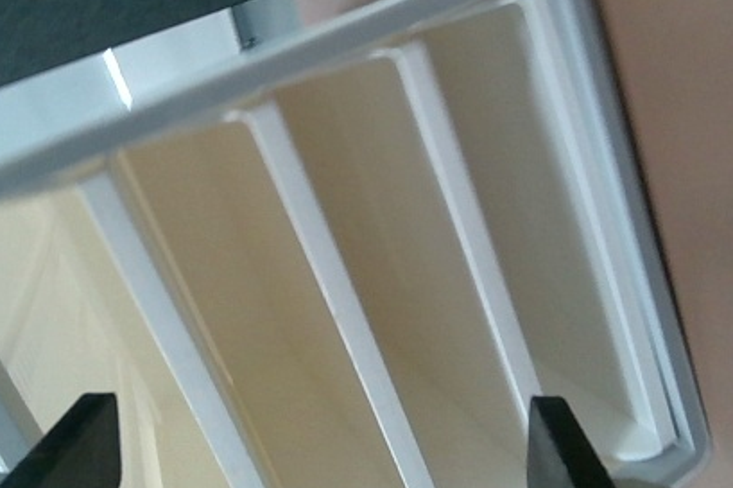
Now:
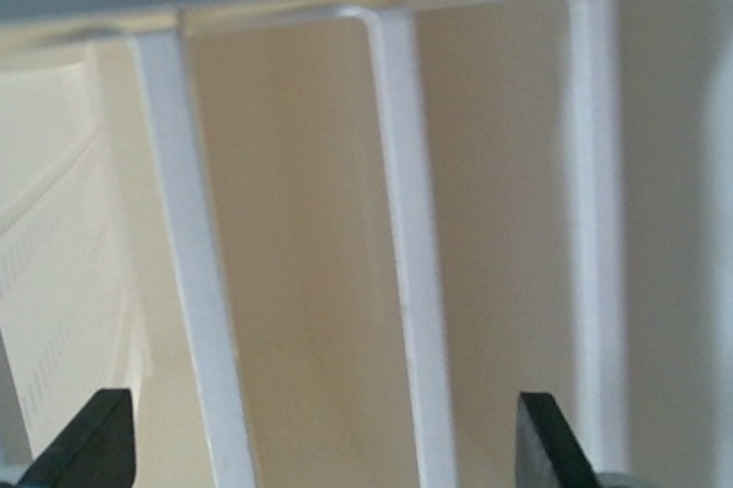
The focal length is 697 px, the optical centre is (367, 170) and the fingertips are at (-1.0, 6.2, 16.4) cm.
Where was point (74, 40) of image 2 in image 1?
[31, 195]
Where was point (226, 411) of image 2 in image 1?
[224, 432]
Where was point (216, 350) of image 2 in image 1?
[203, 390]
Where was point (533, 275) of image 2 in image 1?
[434, 257]
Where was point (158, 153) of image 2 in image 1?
[118, 259]
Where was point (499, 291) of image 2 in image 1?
[412, 277]
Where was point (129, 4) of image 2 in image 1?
[67, 163]
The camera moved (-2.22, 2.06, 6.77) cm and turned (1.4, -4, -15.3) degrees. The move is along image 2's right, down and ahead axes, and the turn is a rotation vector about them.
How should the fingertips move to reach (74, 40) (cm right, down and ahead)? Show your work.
Match in image 1: (31, 195)
Lens distortion: small
Corrected for the turn = (31, 195) rotated by (-1.4, 4, 15.3) degrees = (92, 130)
Shift in y = 130 − 40 = 90 px
Pixels from centre = 130 − 170 = -40 px
Depth = (focal length × move down − pixels from centre × move ahead) / shift = (697 × 2.06 − (-40) × 6.77) / 90 = (1435.82 − (-270.8)) / 90 = 1706.62 / 90 = 19.0 cm
Right of the camera = (x − centre x) × depth / focal length = (74 − 367) × 19.0 / 697 = -8.0 cm
Down from the camera = (y − centre y) × depth / focal length = (40 − 170) × 19.0 / 697 = -3.5 cm
From the fingertips = (right, down, depth) − fingertips = (-8.0, -3.5, 19.0) − (-1.0, 6.2, 16.4) = (-7.0, -9.7, 2.6) cm
Is that point where the fingertips would close? no
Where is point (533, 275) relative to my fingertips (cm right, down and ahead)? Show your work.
Match in image 1: (434, 257)
Lens distortion: small
Corrected for the turn = (434, 257) rotated by (-1.4, 4, 15.3) degrees = (455, 296)
Shift in x = 455 − 533 = -78 px
Pixels from centre = 455 − 367 = 88 px
Depth = (focal length × move right − pixels from centre × move ahead) / shift = (697 × (-2.22) − 88 × 6.77) / (-78) = (-1547.34 − 595.76) / (-78) = -2143.1 / (-78) = 27.5 cm
Right of the camera = (x − centre x) × depth / focal length = (533 − 367) × 27.5 / 697 = 6.5 cm
Down from the camera = (y − centre y) × depth / focal length = (275 − 170) × 27.5 / 697 = 4.1 cm
From the fingertips = (right, down, depth) − fingertips = (6.5, 4.1, 27.5) − (-1.0, 6.2, 16.4) = (7.5, -2.1, 11.1) cm
Is that point where the fingertips would close? no
